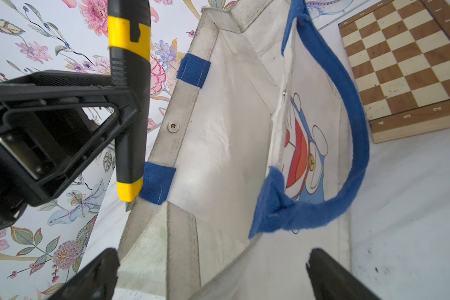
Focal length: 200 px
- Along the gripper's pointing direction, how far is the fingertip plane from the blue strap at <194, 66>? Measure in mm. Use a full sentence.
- The remaining forward travel before the fingers are even with the blue strap at <194, 66> is 211 millimetres.
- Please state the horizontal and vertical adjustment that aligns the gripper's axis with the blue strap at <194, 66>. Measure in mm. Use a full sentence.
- It's 26 millimetres left and 63 millimetres up in the gripper's frame.
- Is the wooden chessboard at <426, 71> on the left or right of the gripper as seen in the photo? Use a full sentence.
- The lateral correction needed for the wooden chessboard at <426, 71> is to the right.
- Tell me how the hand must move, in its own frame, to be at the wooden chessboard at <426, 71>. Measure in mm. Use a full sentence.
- It's 273 millimetres right, 58 millimetres up and 206 millimetres forward in the gripper's frame.
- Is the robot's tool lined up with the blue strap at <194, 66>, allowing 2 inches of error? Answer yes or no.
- no
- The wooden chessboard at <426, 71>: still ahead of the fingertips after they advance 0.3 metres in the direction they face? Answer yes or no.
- no
